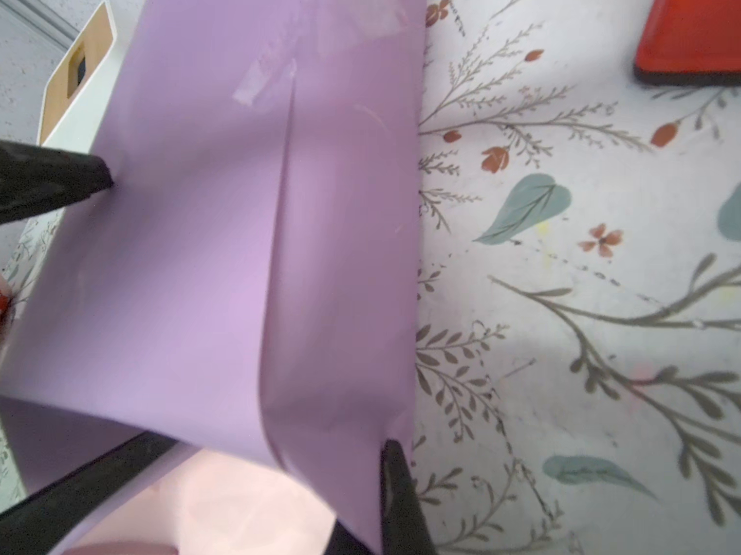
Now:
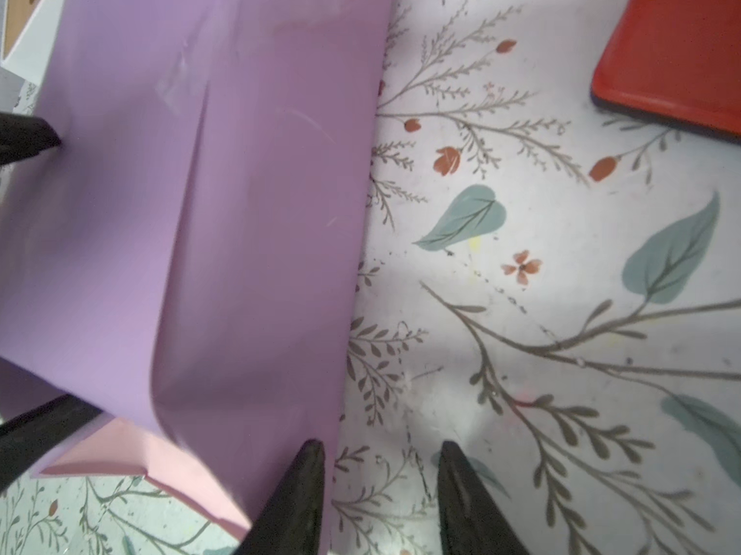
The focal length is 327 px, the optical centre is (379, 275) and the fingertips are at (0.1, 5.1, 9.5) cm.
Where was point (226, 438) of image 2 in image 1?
[333, 455]
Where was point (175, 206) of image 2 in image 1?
[270, 200]
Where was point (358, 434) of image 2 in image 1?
[445, 456]
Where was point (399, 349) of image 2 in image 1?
[478, 350]
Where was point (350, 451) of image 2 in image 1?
[439, 477]
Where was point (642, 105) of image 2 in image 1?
[695, 66]
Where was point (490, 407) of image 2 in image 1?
[603, 393]
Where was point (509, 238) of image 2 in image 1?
[580, 215]
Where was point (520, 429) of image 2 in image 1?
[647, 412]
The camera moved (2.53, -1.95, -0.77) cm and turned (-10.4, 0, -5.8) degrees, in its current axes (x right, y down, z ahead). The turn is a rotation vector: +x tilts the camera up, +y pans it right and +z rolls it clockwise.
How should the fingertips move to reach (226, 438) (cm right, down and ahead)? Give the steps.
Same point in image 1: (333, 455)
Lens distortion: small
Without the rotation = (333, 455) rotated by (10.4, 0, 5.8) degrees = (323, 379)
Shift in x = 323 - 226 = 97 px
Pixels from centre = 323 - 379 = -56 px
Depth = (focal length · move right - pixels from centre · move ahead) / shift = (327 · 2.53 - (-56) · (-0.77)) / 97 = (827.31 - 43.12) / 97 = 784.19 / 97 = 8.1 cm
Right of the camera ≈ -3.8 cm
Down from the camera ≈ 3.8 cm
From the fingertips = (right, down, depth) - fingertips = (-3.8, 3.8, 8.1) - (0.1, 5.1, 9.5) = (-3.9, -1.3, -1.4) cm
Would closing now pinch that exact spot? maybe
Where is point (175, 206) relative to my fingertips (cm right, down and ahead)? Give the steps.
Same point in image 1: (270, 200)
Lens distortion: small
Without the rotation = (270, 200) rotated by (10.4, 0, 5.8) degrees = (275, 122)
Shift in x = 275 - 175 = 100 px
Pixels from centre = 275 - 379 = -104 px
Depth = (focal length · move right - pixels from centre · move ahead) / shift = (327 · 2.53 - (-104) · (-0.77)) / 100 = (827.31 - 80.08) / 100 = 747.23 / 100 = 7.5 cm
Right of the camera = (x - centre x) · depth / focal length = (175 - 379) · 7.5 / 327 = -4.7 cm
Down from the camera = (y - centre y) · depth / focal length = (206 - 275) · 7.5 / 327 = -1.6 cm
From the fingertips = (right, down, depth) - fingertips = (-4.7, -1.6, 7.5) - (0.1, 5.1, 9.5) = (-4.8, -6.7, -2.0) cm
Would closing now pinch that exact spot? no
